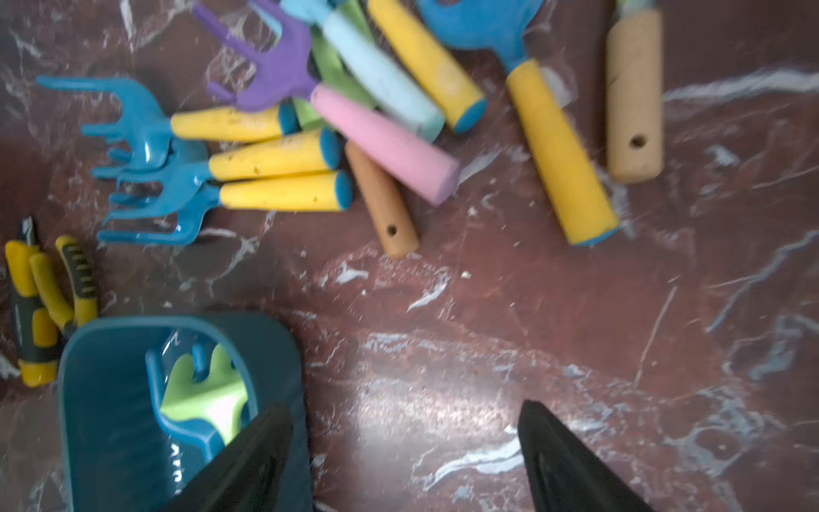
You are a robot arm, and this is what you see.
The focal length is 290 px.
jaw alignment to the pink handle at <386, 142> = Left: 1.1 cm; up: 6.6 cm
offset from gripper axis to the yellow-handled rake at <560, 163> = Right: 8.7 cm; up: 5.7 cm
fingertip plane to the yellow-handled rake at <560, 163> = 10.3 cm
